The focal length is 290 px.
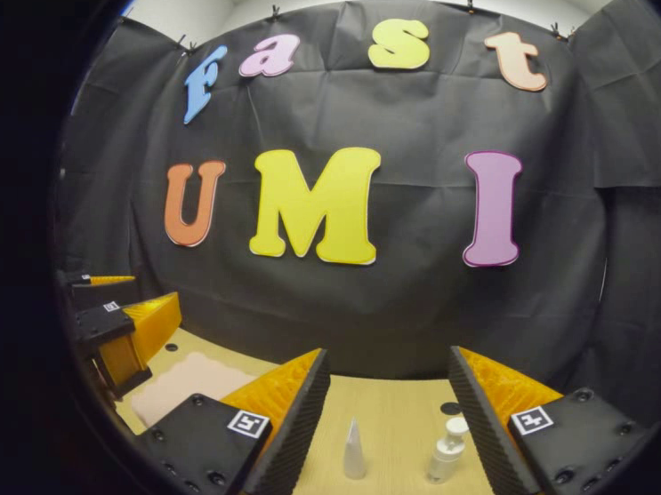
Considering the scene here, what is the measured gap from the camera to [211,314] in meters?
0.91

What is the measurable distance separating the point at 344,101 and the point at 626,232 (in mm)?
951

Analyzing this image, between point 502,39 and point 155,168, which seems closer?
point 502,39

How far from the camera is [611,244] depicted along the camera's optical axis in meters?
0.59

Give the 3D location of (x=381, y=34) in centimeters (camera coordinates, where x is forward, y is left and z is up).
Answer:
(66.0, -11.3, 74.3)

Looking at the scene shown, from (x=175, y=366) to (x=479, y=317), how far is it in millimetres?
926

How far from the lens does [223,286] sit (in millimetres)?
866

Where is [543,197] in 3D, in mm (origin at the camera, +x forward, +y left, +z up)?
(613, -554, 156)

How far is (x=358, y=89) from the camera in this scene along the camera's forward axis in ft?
2.29

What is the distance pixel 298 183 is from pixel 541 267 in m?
0.70

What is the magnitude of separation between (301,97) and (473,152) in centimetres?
51.1

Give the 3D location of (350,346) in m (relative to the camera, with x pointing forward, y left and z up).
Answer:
(0.772, -0.050, -0.310)

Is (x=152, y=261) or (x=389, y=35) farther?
(x=152, y=261)

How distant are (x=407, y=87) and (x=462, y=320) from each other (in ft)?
2.39

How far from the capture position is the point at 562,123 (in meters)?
0.58

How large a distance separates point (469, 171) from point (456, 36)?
53.8 cm

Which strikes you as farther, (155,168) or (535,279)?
(155,168)

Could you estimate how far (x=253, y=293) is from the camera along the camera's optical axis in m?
0.82

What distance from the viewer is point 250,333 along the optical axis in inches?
33.83

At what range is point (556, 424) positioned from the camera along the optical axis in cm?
5.1

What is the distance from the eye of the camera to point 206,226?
2.869 feet
